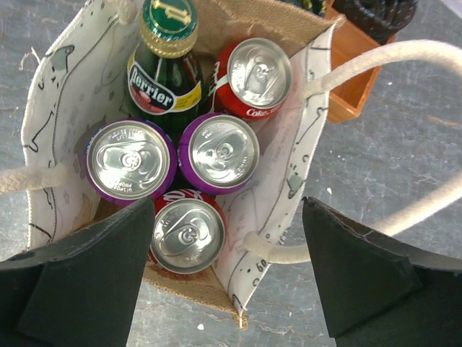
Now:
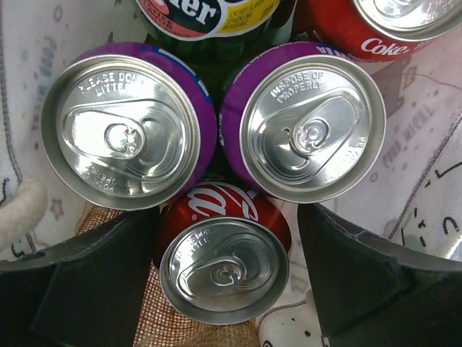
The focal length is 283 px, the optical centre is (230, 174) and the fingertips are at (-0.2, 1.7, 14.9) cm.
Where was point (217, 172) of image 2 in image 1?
[177, 187]
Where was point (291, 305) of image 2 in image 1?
[240, 260]
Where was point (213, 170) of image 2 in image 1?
[176, 186]
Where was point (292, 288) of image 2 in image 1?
[238, 252]
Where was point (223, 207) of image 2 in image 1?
[183, 196]
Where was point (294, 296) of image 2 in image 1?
[240, 255]
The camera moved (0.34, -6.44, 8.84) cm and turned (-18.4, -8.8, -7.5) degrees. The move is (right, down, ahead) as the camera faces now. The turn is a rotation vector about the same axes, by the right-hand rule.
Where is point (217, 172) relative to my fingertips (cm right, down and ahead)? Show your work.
In image 1: (177, 187)
Lens distortion: small
Without the rotation = (177, 187) rotated by (18.4, 8.8, 7.5) degrees = (225, 90)
Parallax in y = 90 - 172 = -82 px
Pixels from centre = 90 - 174 = -84 px
Depth = (focal length * move down - pixels from centre * move ahead) / parallax = (283 * (-6.44) - (-84) * 8.84) / (-82) = (-1822.52 - (-742.56)) / (-82) = -1079.96 / (-82) = 13.2 cm
Right of the camera = (x - centre x) * depth / focal length = (217 - 230) * 13.2 / 283 = -0.6 cm
Down from the camera = (y - centre y) * depth / focal length = (172 - 174) * 13.2 / 283 = -0.1 cm
Offset = (right, down, depth) - fingertips = (-0.6, -0.1, 13.2) - (-0.2, 1.7, 14.9) = (-0.4, -1.8, -1.7) cm
Would the fingertips close on that exact spot? no
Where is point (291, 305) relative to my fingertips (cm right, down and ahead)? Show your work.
In image 1: (240, 260)
Lens distortion: small
Without the rotation = (240, 260) rotated by (18.4, 8.8, 7.5) degrees = (278, 171)
Parallax in y = 171 - 305 = -134 px
Pixels from centre = 171 - 174 = -3 px
Depth = (focal length * move down - pixels from centre * move ahead) / parallax = (283 * (-6.44) - (-3) * 8.84) / (-134) = (-1822.52 - (-26.52)) / (-134) = -1796 / (-134) = 13.4 cm
Right of the camera = (x - centre x) * depth / focal length = (291 - 230) * 13.4 / 283 = 2.9 cm
Down from the camera = (y - centre y) * depth / focal length = (305 - 174) * 13.4 / 283 = 6.2 cm
Offset = (right, down, depth) - fingertips = (2.9, 6.2, 13.4) - (-0.2, 1.7, 14.9) = (3.1, 4.5, -1.5) cm
Would the fingertips close on that exact spot? maybe
